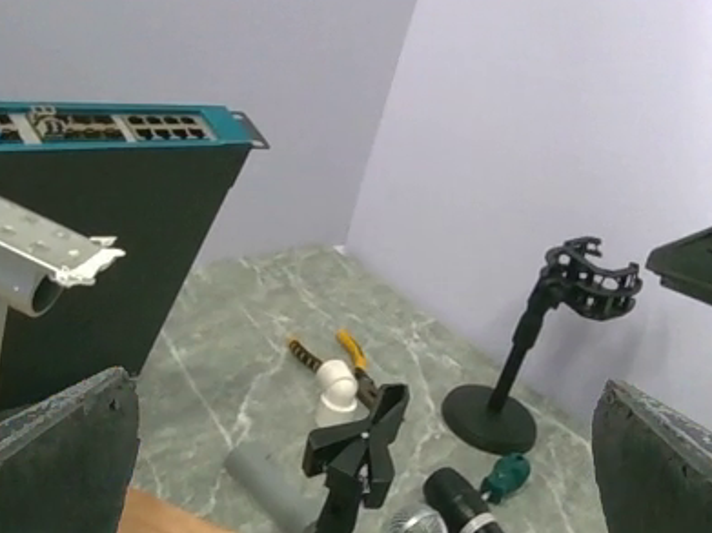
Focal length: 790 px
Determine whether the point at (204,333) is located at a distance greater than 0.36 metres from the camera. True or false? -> True
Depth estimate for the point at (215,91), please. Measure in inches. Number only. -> 35.4
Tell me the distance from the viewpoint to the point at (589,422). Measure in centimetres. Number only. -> 96.7
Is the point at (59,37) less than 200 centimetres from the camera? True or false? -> True
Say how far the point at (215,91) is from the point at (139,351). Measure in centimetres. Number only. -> 32.7
